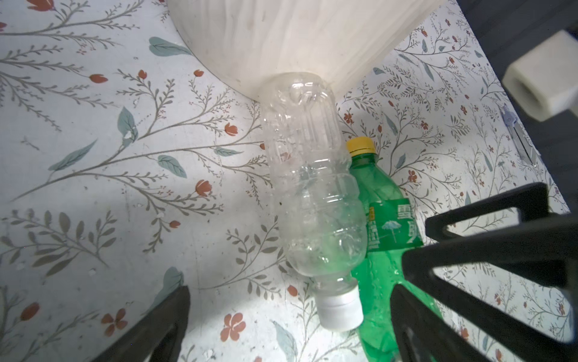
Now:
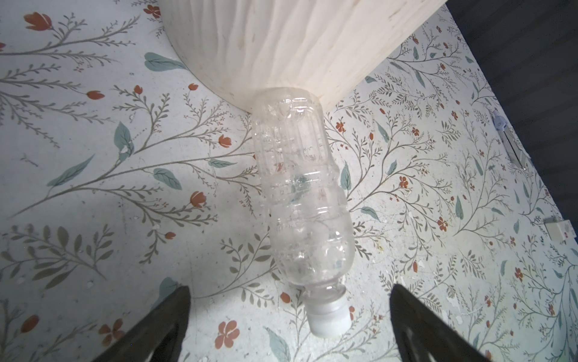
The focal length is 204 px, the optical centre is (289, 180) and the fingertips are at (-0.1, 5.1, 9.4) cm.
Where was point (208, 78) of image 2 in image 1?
[214, 64]
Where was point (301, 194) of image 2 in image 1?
[312, 183]
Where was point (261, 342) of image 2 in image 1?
[268, 336]
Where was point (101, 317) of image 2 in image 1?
[104, 306]
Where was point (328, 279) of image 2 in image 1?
[338, 271]
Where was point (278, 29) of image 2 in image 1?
[290, 6]
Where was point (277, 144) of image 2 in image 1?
[287, 131]
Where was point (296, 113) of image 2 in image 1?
[309, 98]
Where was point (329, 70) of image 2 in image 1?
[342, 53]
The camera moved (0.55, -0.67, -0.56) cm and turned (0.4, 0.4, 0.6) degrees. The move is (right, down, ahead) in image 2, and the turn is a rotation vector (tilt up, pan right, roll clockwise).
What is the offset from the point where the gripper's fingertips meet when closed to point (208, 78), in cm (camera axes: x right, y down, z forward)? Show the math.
Same point in image 1: (214, 64)
Lens distortion: small
Corrected for the turn = (214, 64) rotated by (-0.4, -0.4, -0.6) degrees = (211, 66)
Disparity in y = 66 - 78 = -12 px
Pixels from centre = 66 - 180 = -114 px
Depth = (focal length * move down - pixels from centre * move ahead) / disparity = (204 * (-0.67) - (-114) * (-0.56)) / (-12) = (-136.68 - 63.84) / (-12) = -200.52 / (-12) = 16.7 cm
Right of the camera: about -6.7 cm
Down from the camera: about -7.9 cm
From the fingertips = (right, down, depth) - fingertips = (-6.7, -7.9, 16.7) - (-0.1, 5.1, 9.4) = (-6.6, -13.0, 7.3) cm
Between the fingers? no
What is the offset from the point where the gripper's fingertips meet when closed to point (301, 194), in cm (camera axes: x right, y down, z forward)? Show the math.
Same point in image 1: (312, 183)
Lens distortion: small, but non-square pixels can throw off triangulation
Depth: about 13.6 cm
Right of the camera = (x - centre x) * depth / focal length = (301 - 289) * 13.6 / 204 = 0.8 cm
Down from the camera = (y - centre y) * depth / focal length = (194 - 180) * 13.6 / 204 = 0.9 cm
From the fingertips = (right, down, depth) - fingertips = (0.8, 0.9, 13.6) - (-0.1, 5.1, 9.4) = (0.9, -4.2, 4.2) cm
Between the fingers? no
